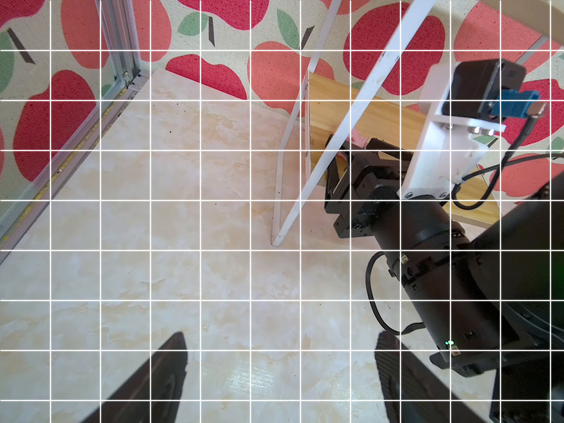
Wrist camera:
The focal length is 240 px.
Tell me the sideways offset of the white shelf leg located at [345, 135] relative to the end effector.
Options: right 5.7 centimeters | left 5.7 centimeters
right 5.7 centimeters
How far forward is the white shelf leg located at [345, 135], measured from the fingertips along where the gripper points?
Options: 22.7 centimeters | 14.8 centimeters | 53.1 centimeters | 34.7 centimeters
14.8 centimeters
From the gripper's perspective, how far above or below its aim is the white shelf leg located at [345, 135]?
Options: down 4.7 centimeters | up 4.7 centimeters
up 4.7 centimeters
